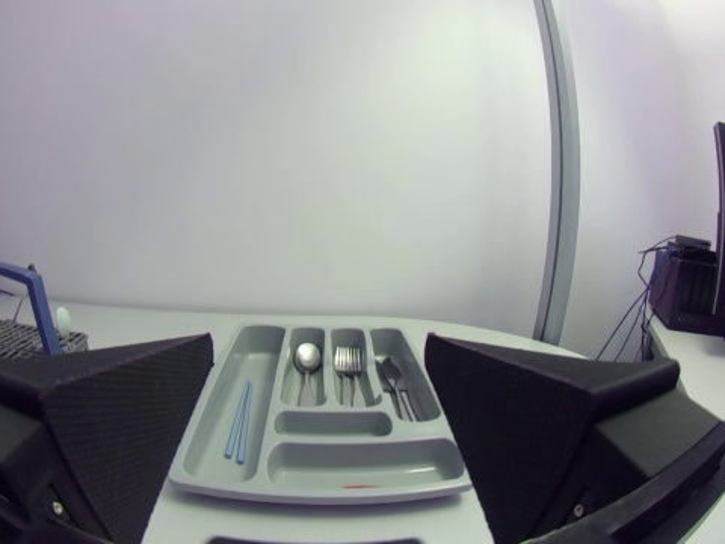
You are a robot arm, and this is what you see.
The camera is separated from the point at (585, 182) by 89.1 centimetres.
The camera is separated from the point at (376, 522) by 25.1 centimetres.
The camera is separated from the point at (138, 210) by 68.5 centimetres.
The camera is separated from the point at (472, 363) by 8.0 centimetres.
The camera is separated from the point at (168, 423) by 6.7 centimetres.
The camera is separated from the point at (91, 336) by 53.0 centimetres.
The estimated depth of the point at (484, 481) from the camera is 6.9 centimetres.
